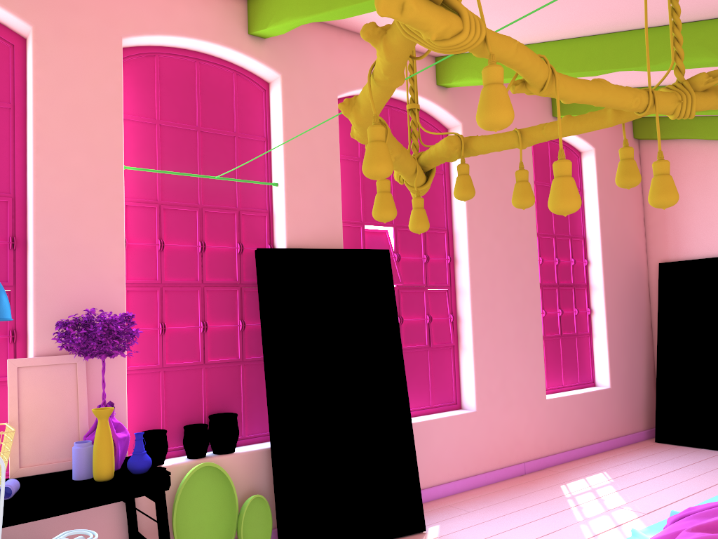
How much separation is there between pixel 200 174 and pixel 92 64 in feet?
3.39

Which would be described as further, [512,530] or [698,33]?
[512,530]

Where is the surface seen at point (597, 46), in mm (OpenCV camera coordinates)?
(1775, -1708, 4623)

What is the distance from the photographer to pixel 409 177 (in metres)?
3.04

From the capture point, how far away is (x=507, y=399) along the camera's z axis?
6.26 metres

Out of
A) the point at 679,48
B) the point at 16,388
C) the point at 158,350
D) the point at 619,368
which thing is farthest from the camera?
the point at 619,368

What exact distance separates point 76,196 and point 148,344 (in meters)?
1.12

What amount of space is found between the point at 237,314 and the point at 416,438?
197cm

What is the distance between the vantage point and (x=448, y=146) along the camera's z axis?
9.71 ft

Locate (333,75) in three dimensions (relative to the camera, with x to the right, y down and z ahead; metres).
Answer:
(-0.22, -1.70, 5.25)

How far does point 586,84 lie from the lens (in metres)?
2.13

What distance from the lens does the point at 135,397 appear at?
429 centimetres

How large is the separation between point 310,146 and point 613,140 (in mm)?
4585

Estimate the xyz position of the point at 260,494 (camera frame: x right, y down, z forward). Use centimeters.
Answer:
(-72, 159, 455)

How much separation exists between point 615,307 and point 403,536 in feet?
14.3

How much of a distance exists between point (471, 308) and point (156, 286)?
9.93 feet

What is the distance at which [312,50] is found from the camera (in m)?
5.14

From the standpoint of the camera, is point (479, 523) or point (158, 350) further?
point (479, 523)

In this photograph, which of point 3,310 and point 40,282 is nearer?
point 3,310

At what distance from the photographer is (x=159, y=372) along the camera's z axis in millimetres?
4402

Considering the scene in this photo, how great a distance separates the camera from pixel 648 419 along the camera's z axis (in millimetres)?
7823

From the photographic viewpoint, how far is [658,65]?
4.26 meters

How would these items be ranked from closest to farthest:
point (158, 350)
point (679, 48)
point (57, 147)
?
point (679, 48) < point (57, 147) < point (158, 350)
